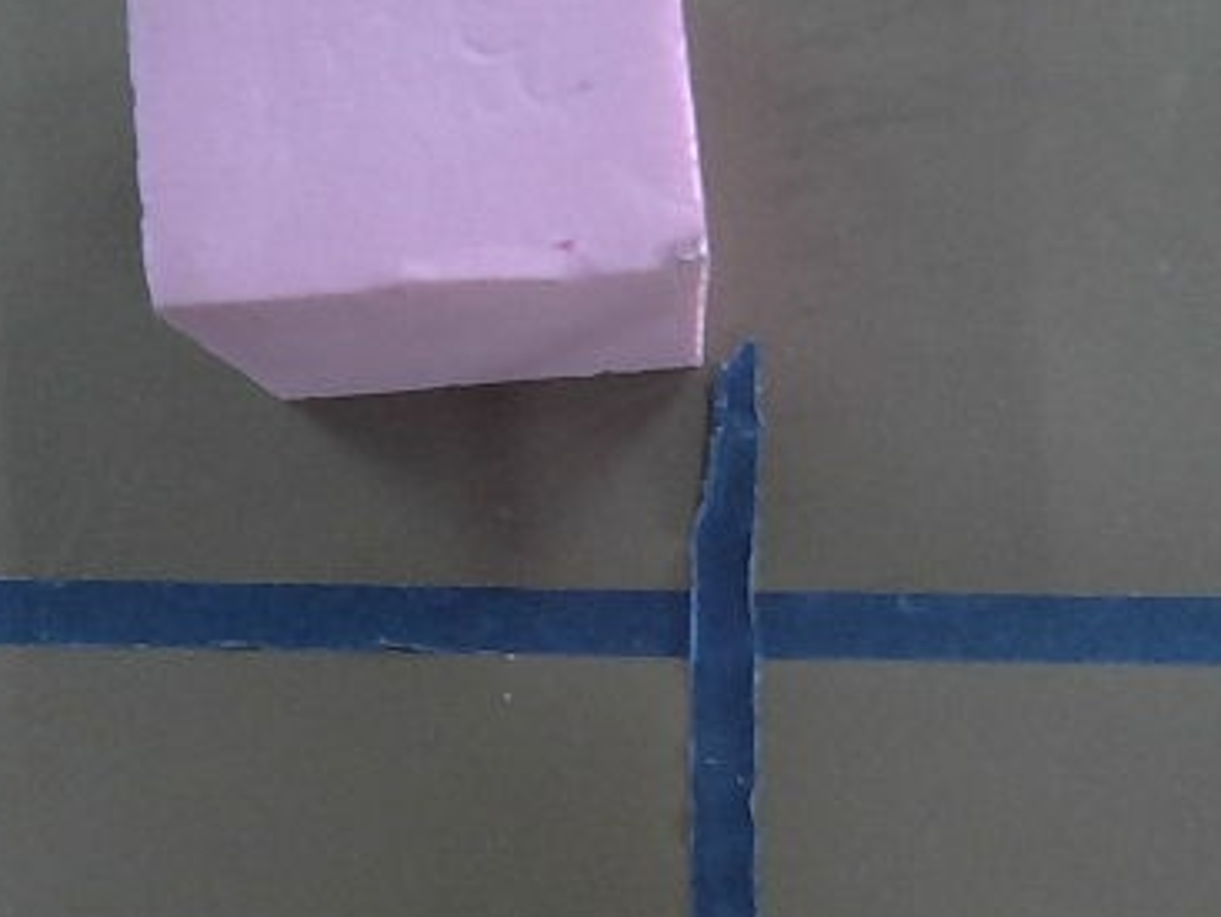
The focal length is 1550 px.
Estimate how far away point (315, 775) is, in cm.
22.5
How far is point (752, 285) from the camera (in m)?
0.23
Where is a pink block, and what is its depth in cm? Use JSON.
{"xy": [418, 135], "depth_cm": 17.1}
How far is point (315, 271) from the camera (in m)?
0.17
